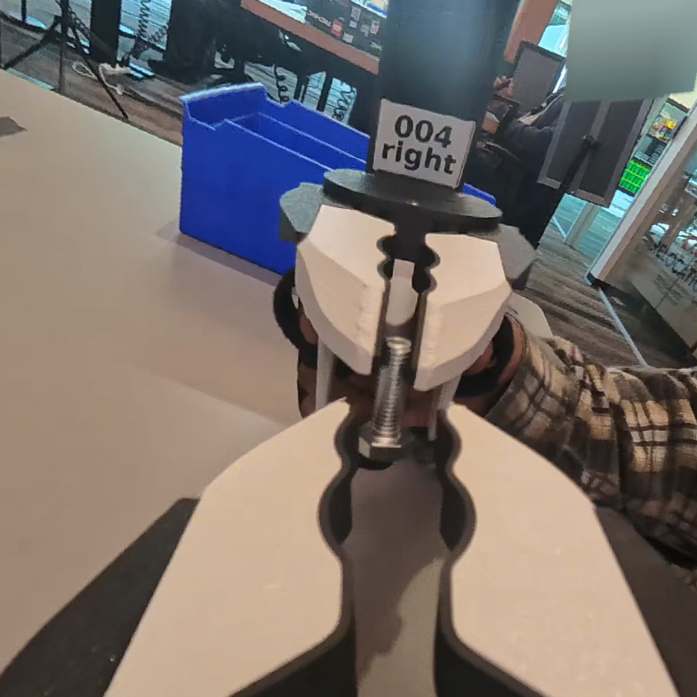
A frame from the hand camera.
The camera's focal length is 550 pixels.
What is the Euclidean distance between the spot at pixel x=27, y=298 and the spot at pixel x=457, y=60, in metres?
approximately 0.282 m
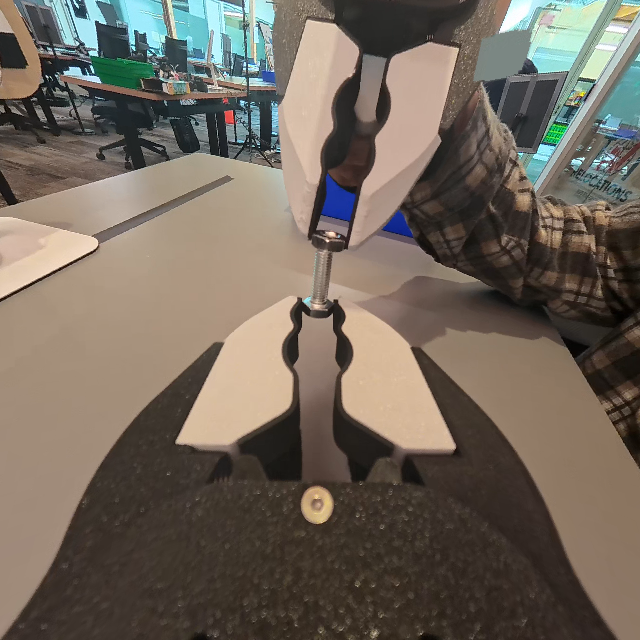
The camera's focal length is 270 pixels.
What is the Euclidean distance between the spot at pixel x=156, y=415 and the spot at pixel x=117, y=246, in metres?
approximately 0.372 m
